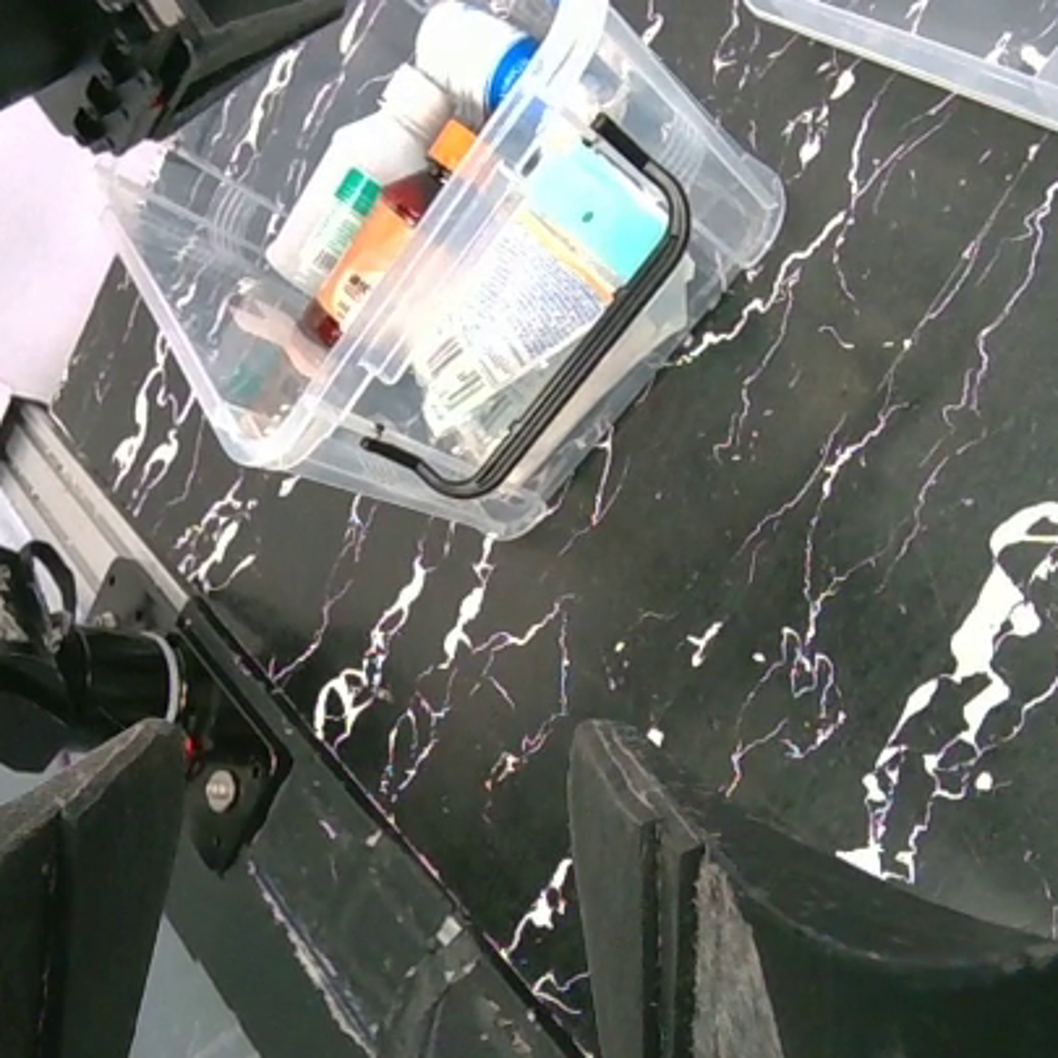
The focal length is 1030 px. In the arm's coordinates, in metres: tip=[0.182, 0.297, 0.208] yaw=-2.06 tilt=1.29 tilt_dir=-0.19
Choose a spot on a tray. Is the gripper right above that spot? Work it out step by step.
Tray: pixel (978, 53)
Where the gripper would land: (879, 822)
Error right in the picture: about 0.059 m
Error up in the picture: about 0.216 m
Picture right, in the arm's axes = (cos(yaw), sin(yaw)) = (cos(-2.06), sin(-2.06)) = (-0.470, -0.883)
Picture up, in the arm's axes = (-sin(yaw), cos(yaw)) = (0.883, -0.470)
Move = error right * picture right + error up * picture up = 0.059 * (-0.470, -0.883) + 0.216 * (0.883, -0.470) = (0.163, -0.154) m
New position = tip + move = (0.182, 0.297) + (0.163, -0.154) = (0.345, 0.143) m
Distance to move = sqrt(0.163^2 + (-0.154)^2) = 0.224 m
Lined up (within 0.02 m)? 0.224 >= 0.02, so no
